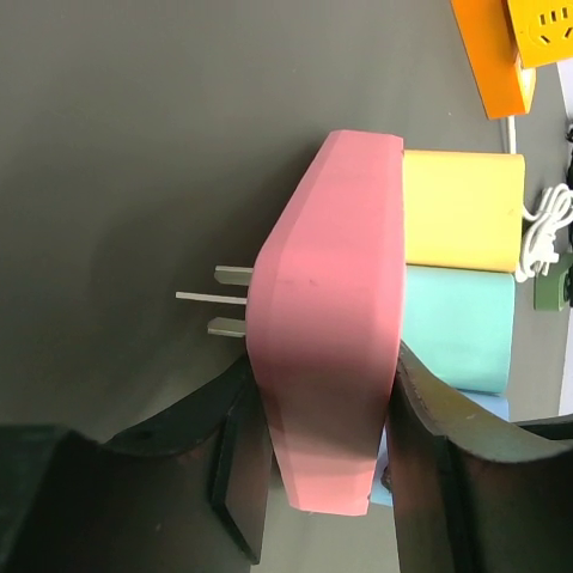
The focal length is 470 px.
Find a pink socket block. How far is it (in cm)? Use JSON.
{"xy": [325, 293], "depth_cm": 9.2}
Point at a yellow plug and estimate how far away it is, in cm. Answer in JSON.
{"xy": [554, 30], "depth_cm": 29.6}
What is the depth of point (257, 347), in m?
0.096
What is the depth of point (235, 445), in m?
0.083
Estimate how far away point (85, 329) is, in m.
0.123
